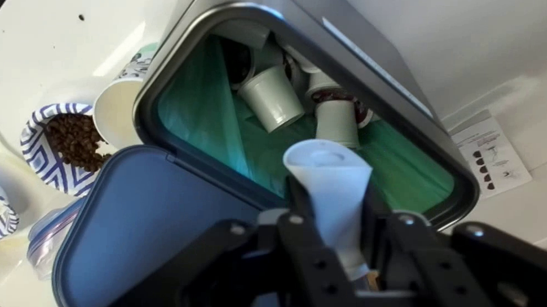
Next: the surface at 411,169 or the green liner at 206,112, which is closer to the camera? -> That's the green liner at 206,112.
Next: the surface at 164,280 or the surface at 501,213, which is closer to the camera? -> That's the surface at 164,280.
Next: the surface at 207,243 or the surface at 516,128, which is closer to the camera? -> That's the surface at 207,243.
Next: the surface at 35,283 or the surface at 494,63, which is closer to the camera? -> That's the surface at 494,63.
